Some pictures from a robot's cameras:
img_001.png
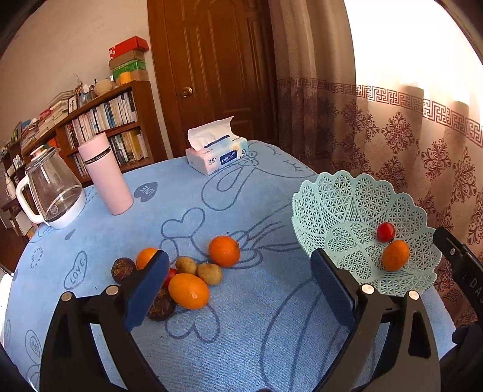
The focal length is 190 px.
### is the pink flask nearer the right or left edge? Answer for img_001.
left

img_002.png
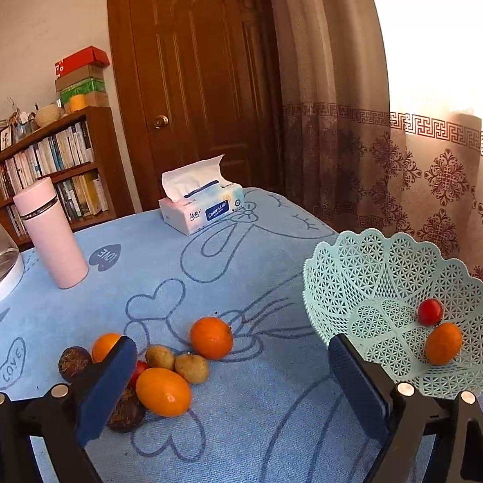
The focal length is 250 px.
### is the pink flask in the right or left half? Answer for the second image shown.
left

